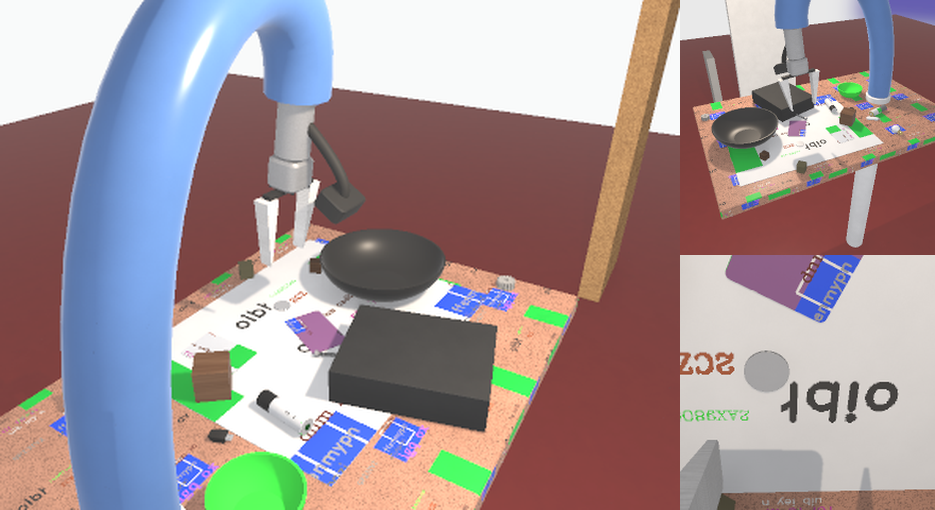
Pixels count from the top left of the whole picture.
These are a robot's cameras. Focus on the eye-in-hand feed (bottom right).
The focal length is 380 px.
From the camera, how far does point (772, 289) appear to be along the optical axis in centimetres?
18.1

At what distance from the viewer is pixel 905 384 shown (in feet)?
0.706

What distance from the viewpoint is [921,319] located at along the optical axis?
196mm

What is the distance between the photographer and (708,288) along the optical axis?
0.587 ft

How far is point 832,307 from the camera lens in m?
0.188

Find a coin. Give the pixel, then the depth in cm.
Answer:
(766, 371), 20.2 cm
